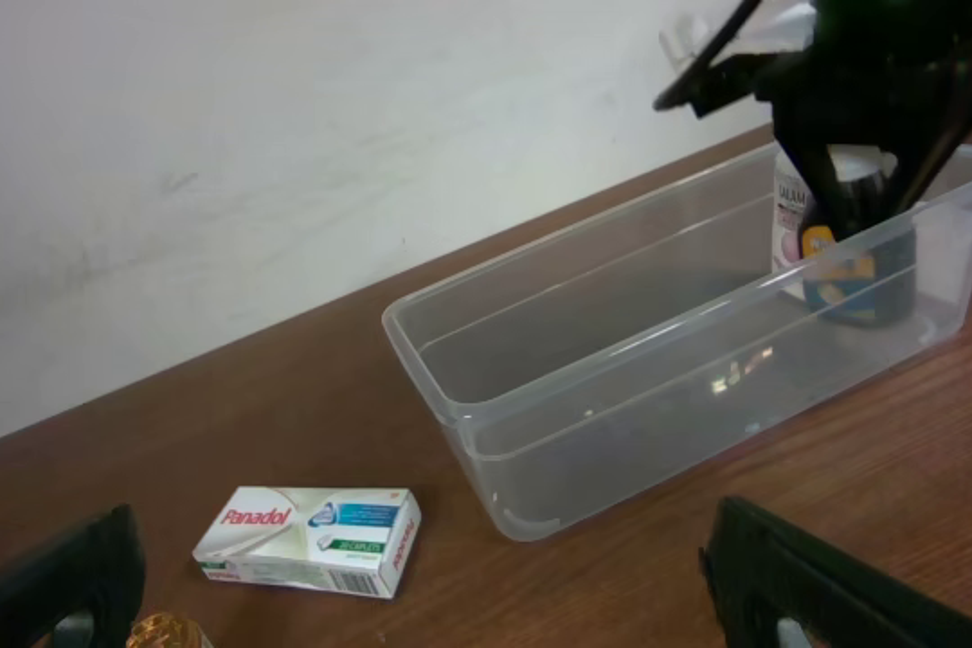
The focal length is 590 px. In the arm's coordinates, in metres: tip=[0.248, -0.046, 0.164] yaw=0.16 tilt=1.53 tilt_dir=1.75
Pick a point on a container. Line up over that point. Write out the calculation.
Container: pixel (630, 396)
Going straight down, the gripper lands: below the image
Gap right in the image ≈ 0.064 m
Gap up in the image ≈ 0.153 m
Image right, in the arm's axes = (cos(yaw), sin(yaw)) = (cos(0.16), sin(0.16)) = (0.987, 0.159)
Image up, in the arm's axes = (-sin(yaw), cos(yaw)) = (-0.159, 0.987)
Move = gap right × image right + gap up × image up = 0.064 × (0.987, 0.159) + 0.153 × (-0.159, 0.987) = (0.039, 0.161) m
New position = tip + move = (0.248, -0.046) + (0.039, 0.161) = (0.287, 0.115) m
Length of the move = √(0.039² + 0.161²) = 0.166 m
Lined up before moving (within 0.02 m)? 0.166 ≥ 0.02, so no
